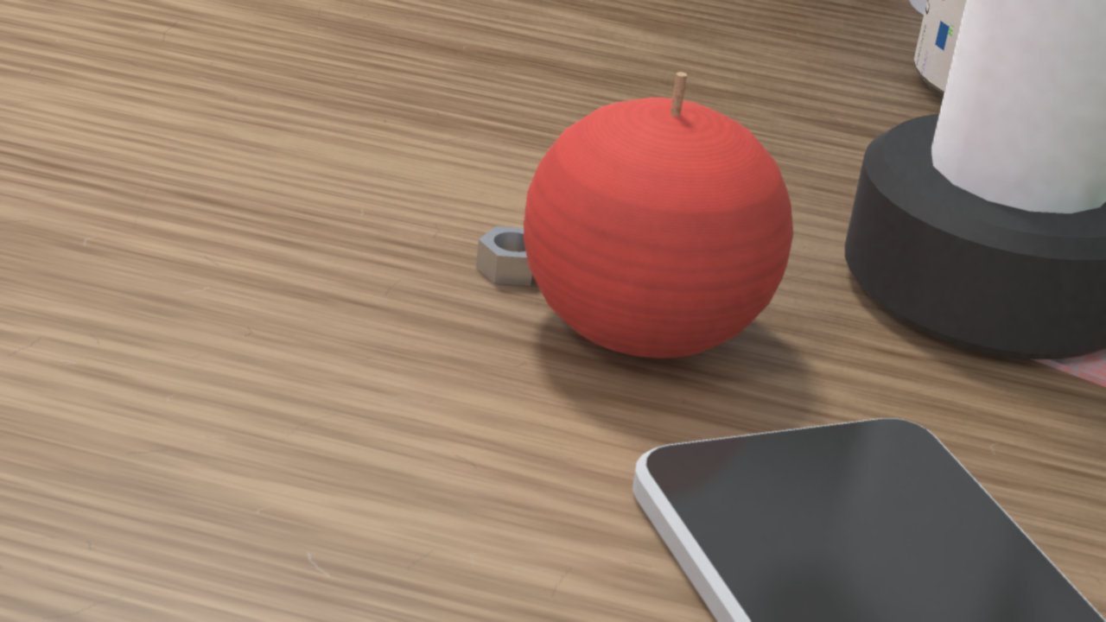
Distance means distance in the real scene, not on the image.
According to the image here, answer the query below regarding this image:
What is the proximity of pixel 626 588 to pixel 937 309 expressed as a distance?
13.5 cm

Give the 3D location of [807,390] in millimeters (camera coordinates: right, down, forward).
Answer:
(61, 19, 446)

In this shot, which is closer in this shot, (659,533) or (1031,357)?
(659,533)

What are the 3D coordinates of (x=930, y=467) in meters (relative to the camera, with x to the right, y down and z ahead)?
(0.083, 0.035, 0.408)

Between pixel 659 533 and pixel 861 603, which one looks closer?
pixel 861 603

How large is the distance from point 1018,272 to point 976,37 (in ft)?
0.192

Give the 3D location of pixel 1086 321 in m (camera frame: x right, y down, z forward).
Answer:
(0.133, 0.003, 0.460)

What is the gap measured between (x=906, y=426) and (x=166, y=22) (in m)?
0.296

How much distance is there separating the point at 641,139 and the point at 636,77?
0.606 ft

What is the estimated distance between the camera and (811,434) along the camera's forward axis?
0.414 meters

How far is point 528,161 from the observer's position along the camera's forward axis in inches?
21.21

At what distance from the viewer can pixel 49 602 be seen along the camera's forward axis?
0.349 meters

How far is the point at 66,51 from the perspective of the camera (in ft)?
1.870

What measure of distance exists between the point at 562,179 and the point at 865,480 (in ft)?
0.319

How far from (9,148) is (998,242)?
0.266 m

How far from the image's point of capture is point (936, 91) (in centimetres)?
61.0

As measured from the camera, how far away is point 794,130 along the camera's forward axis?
1.902 feet

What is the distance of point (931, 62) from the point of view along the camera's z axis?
23.96 inches

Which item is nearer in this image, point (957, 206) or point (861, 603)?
point (861, 603)

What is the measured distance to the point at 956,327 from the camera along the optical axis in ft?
1.521

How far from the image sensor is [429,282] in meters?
0.471

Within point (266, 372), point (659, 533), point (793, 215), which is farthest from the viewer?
point (793, 215)

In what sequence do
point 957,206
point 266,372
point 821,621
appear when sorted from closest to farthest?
point 821,621 < point 266,372 < point 957,206
